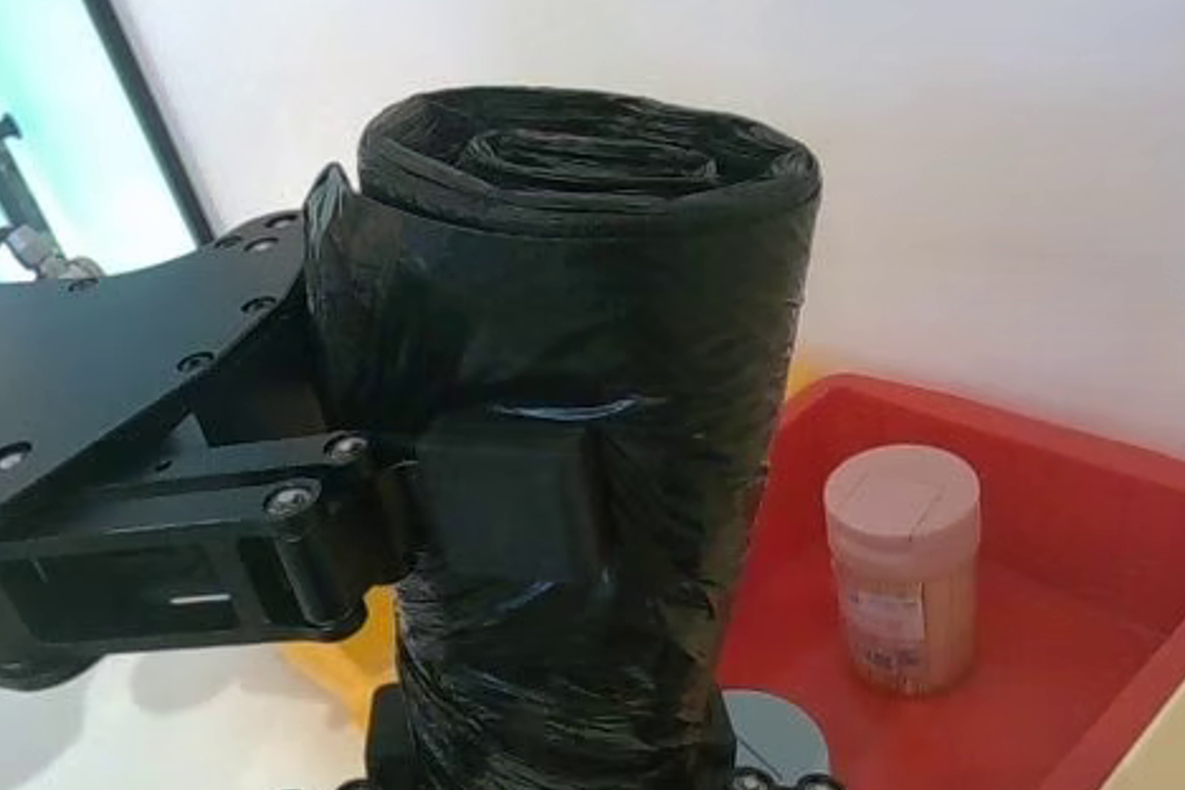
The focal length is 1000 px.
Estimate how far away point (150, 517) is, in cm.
10.2
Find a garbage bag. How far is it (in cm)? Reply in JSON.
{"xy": [586, 259], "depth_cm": 9.6}
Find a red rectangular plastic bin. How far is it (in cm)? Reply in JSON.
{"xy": [1125, 553], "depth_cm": 34.5}
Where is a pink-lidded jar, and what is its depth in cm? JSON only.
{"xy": [900, 502], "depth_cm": 33.0}
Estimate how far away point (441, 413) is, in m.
0.111
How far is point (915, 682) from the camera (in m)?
0.358
